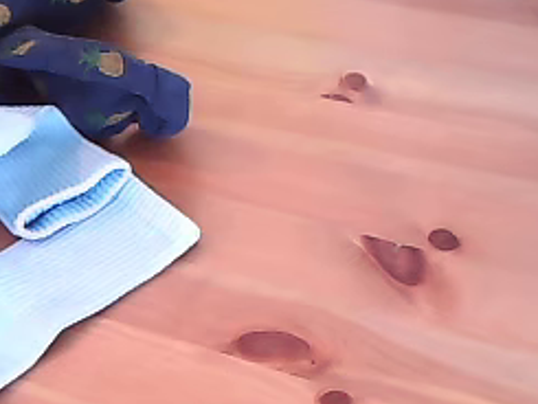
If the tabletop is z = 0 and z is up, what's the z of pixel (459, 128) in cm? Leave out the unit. 0.0
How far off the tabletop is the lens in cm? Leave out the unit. 36.6
